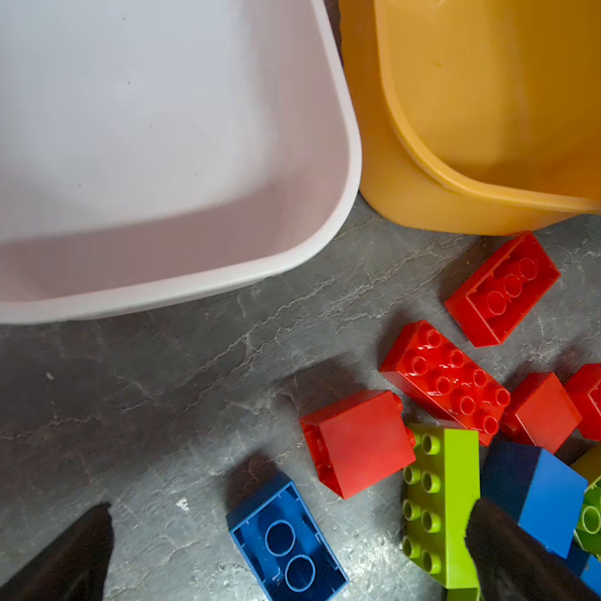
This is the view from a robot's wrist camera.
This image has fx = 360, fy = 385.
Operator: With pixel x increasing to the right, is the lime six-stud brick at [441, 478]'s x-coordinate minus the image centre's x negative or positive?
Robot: positive
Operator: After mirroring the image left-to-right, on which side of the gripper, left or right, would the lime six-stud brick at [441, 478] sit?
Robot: left
